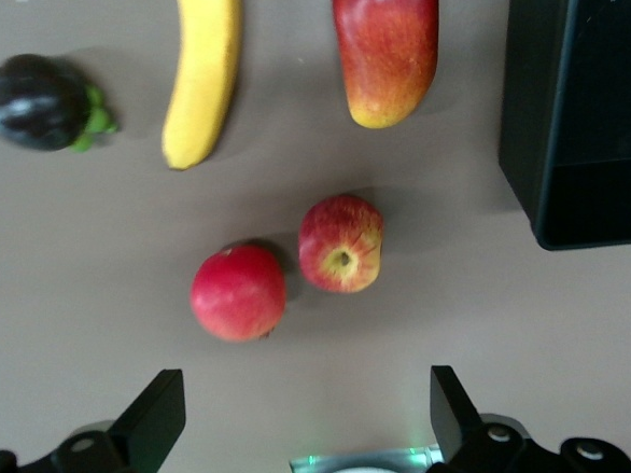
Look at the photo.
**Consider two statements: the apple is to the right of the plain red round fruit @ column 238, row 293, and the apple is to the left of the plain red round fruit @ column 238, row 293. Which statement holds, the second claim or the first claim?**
the first claim

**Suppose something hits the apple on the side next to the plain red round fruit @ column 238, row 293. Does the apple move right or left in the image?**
right

